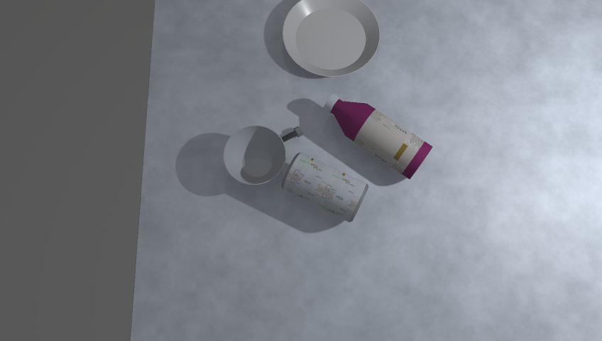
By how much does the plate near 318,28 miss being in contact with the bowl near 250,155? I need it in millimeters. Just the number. 131
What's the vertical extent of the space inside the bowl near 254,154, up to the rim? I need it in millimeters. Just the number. 42
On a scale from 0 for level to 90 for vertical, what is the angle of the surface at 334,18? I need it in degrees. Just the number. 0
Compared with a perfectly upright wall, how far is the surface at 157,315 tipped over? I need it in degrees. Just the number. 90
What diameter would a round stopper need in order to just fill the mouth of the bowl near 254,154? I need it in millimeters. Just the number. 96
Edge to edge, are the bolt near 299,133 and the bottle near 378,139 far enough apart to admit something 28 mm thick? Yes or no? Yes.
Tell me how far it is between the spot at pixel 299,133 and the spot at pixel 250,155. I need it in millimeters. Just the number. 88
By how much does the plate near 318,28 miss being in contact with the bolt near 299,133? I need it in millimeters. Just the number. 96
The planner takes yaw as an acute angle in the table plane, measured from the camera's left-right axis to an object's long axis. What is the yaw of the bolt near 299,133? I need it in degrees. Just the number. 29
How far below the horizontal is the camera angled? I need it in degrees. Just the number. 73
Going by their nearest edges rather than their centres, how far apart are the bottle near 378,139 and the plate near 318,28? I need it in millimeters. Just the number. 39
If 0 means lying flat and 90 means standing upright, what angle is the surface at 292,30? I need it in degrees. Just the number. 39
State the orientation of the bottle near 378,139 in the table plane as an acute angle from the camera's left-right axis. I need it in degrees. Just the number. 36
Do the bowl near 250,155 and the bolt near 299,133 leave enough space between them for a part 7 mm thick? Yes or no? Yes.
